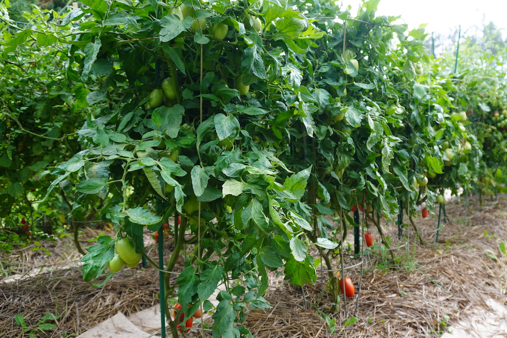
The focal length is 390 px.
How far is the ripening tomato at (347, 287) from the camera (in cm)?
185.0
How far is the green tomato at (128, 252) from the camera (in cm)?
103.8
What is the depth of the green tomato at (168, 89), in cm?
110.7
